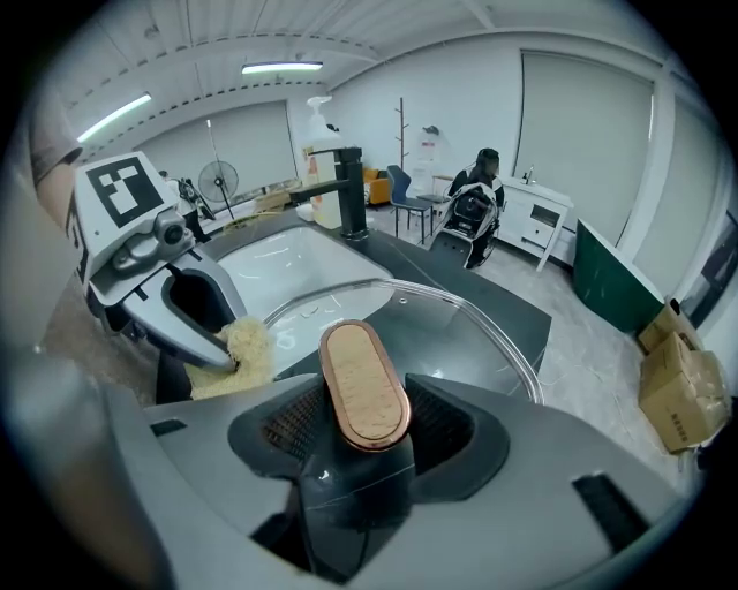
Has the scrubber @ (245, 352) got more than 0.05 m of space between it and the camera? Return a boolean.
true
What distance separates the point at (437, 164) from the scrubber @ (245, 352)?
3.01 m
Does the point at (379, 189) sit beyond the 5 m mark from the camera? Return a boolean.
false
How far away from the viewer does the point at (497, 267) sit?
1.50 m
What's the as-the-crow-flies distance from the point at (379, 189) to the point at (419, 218)?
0.99 m
